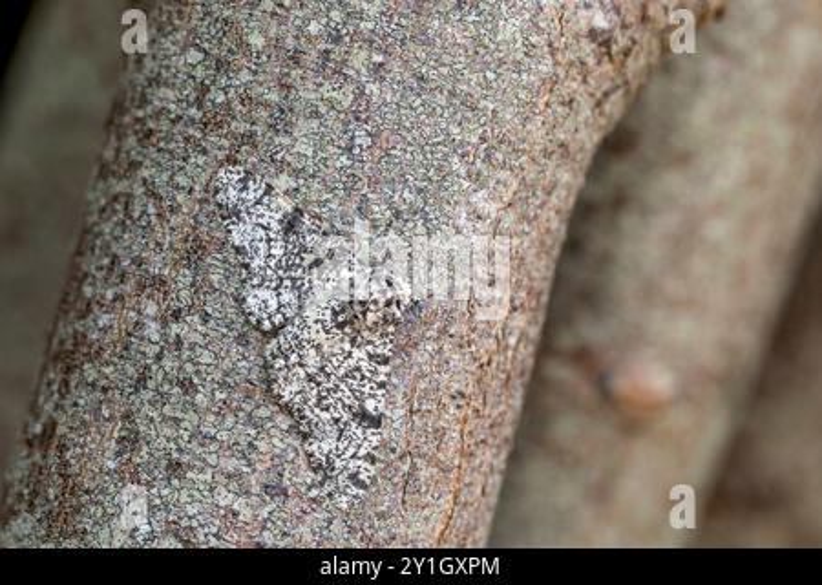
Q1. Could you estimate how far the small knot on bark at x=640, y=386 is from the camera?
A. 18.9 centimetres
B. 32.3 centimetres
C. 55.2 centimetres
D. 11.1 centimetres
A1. B

